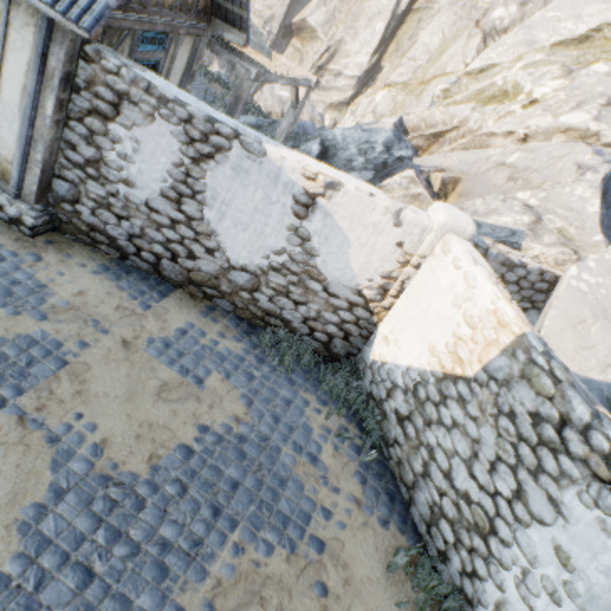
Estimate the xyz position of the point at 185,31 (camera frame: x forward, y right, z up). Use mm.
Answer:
(9730, -2195, 4891)

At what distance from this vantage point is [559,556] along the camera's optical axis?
19.0 ft

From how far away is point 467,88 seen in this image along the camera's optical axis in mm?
25860

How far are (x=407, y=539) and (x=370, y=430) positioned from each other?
1.86 m

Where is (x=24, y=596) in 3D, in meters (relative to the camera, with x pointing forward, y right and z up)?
(4.50, -2.53, -2.61)

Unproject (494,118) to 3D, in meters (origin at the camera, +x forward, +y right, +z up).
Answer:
(17.21, 5.66, 5.65)

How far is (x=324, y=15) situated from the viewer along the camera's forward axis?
121 ft

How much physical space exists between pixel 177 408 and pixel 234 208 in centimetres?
333

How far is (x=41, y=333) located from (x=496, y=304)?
611 centimetres

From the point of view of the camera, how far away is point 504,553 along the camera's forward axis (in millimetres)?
6356

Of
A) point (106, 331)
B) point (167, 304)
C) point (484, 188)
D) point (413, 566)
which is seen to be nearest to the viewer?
point (413, 566)

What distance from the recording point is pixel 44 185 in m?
8.51

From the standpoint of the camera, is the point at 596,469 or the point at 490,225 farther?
the point at 490,225

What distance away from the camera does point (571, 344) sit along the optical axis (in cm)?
792

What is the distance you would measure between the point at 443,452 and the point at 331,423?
1.78 metres

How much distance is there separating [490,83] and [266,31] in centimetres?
2445

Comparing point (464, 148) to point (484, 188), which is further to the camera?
point (464, 148)

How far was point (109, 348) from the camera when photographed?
741 centimetres

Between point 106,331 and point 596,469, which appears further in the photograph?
point 106,331

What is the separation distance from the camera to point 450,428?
7.47m

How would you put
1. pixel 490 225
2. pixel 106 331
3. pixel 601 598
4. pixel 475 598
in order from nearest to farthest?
pixel 601 598 → pixel 475 598 → pixel 106 331 → pixel 490 225

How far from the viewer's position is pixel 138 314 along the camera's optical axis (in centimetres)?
827

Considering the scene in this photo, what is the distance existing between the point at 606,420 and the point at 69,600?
5.66m
